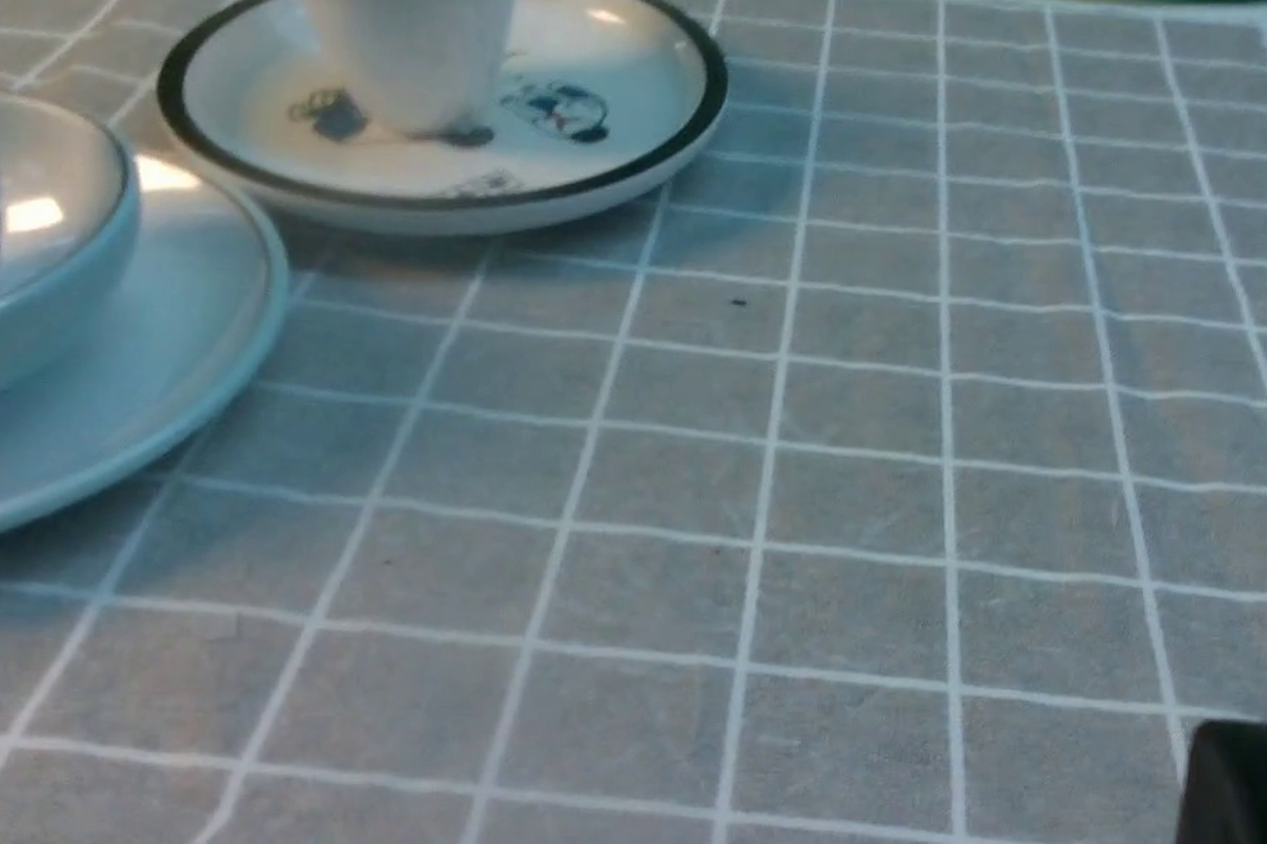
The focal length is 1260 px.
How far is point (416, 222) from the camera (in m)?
0.381
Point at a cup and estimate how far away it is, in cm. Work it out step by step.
Location: (411, 18)
Edges: (321, 49), (505, 49)
Size in pixels = 505 - 321 = 184 px
Physical size ≈ 5.9 cm
Distance from the camera = focal length · physical size / size in pixels = 1260 · 5.9 / 184 = 40.4 cm
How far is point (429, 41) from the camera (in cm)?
41.0
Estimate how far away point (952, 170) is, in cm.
46.6
